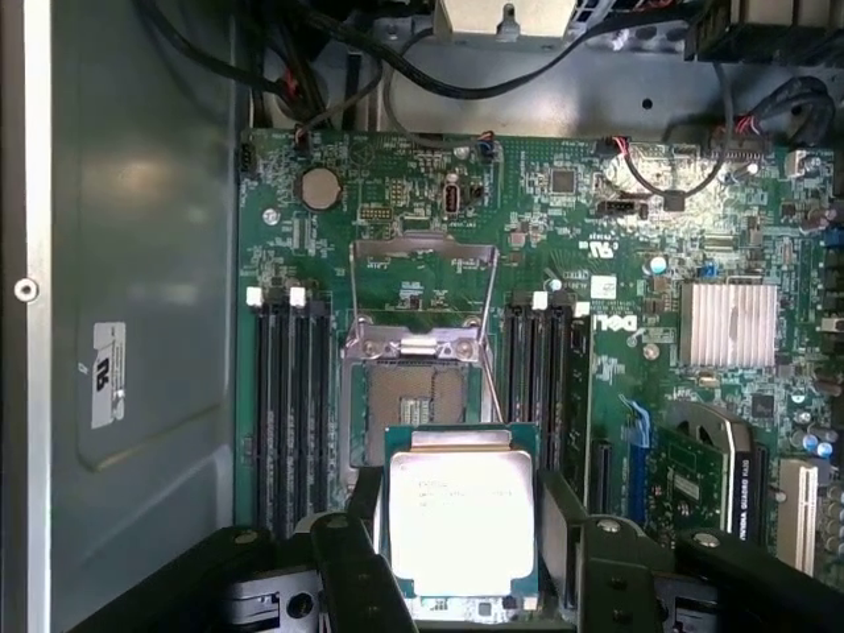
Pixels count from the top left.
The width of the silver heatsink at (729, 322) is 5 centimetres.
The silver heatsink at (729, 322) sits 26 centimetres from the camera.
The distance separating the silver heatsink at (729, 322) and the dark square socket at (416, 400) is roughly 16 centimetres.
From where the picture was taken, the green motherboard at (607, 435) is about 27 centimetres away.
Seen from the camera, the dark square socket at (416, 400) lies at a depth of 26 centimetres.
